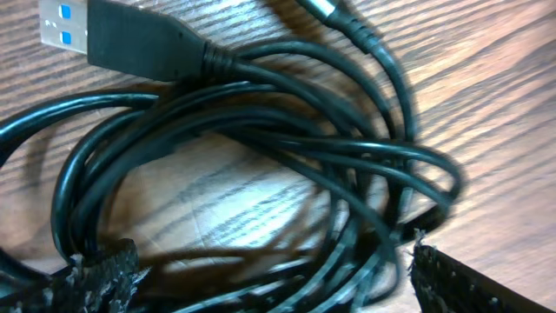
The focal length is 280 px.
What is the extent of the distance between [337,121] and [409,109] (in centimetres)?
3.0

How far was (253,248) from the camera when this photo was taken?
0.122 meters

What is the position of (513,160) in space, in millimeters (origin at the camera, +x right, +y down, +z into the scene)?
(108, 2, 128)

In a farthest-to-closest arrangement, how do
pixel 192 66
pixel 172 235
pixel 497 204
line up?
pixel 497 204 → pixel 172 235 → pixel 192 66

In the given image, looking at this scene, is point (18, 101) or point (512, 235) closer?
point (18, 101)

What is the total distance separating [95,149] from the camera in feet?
0.318

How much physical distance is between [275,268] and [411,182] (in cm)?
6.9

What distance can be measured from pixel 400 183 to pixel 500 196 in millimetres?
68

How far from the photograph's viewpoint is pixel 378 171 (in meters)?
0.101

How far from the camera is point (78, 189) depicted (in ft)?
0.319

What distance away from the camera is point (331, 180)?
0.108 meters

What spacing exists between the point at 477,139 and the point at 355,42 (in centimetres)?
7.3

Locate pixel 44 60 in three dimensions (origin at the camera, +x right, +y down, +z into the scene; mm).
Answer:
(-74, -31, 88)

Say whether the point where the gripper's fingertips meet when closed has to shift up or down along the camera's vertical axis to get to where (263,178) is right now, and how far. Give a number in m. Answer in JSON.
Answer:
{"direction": "up", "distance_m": 0.025}

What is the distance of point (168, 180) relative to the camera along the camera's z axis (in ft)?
0.350

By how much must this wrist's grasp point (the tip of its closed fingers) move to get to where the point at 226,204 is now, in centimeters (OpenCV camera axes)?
(-2.0, -1.5, 1.8)

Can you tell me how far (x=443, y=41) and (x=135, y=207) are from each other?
133 millimetres

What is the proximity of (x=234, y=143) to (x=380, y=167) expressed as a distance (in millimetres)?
54

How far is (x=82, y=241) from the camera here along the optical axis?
10.1 cm

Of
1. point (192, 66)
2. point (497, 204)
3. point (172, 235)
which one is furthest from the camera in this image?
point (497, 204)

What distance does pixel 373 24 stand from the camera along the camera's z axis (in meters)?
0.100

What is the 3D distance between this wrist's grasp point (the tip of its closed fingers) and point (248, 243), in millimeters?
29

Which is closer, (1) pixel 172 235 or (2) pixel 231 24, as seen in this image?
(2) pixel 231 24

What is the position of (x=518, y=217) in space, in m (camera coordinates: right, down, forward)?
(0.120, 0.030, 0.140)

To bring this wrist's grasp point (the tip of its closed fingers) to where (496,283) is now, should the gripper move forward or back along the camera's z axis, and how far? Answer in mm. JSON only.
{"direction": "back", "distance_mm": 30}

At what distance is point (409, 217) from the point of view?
0.422ft

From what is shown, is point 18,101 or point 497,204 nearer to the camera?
point 18,101
